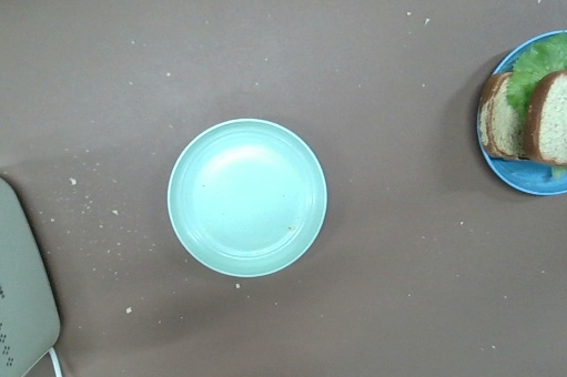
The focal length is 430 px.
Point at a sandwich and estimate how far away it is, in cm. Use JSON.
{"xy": [548, 114], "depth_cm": 47.4}
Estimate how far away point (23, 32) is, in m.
0.517
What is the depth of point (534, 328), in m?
0.609
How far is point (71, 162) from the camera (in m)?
0.547
